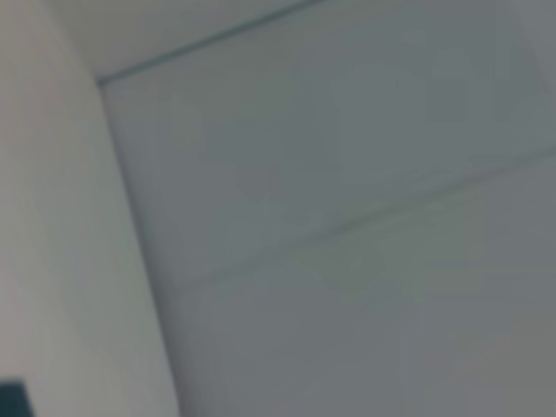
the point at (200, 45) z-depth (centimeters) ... 123.8
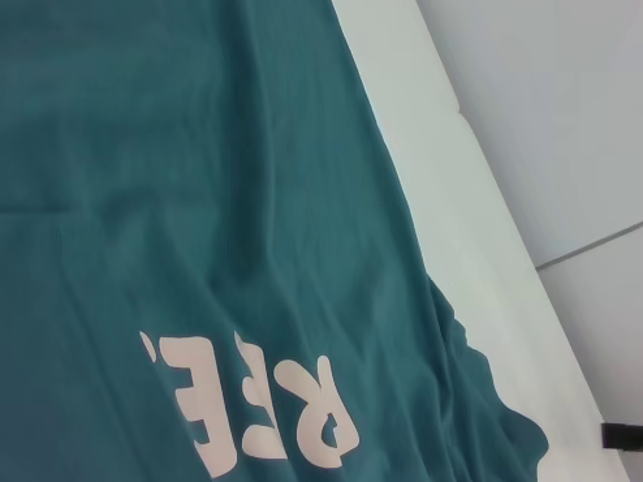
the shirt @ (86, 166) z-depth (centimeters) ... 31.6
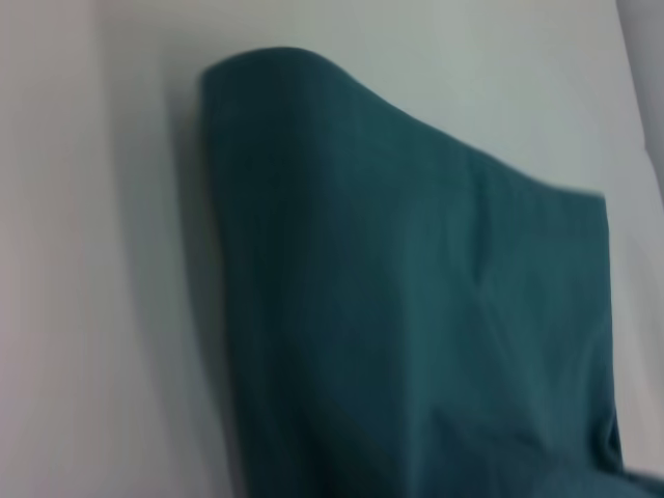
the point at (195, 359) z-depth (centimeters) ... 18.1
